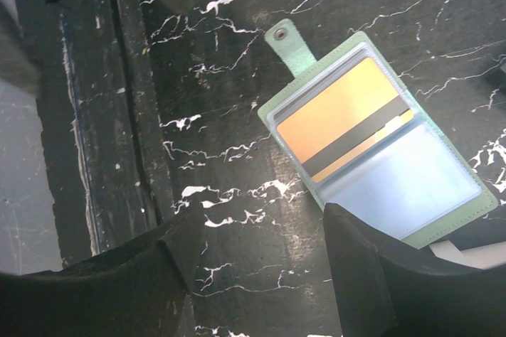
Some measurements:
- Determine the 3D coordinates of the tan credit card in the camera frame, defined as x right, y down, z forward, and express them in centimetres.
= (6.6, -4.2, 22.4)
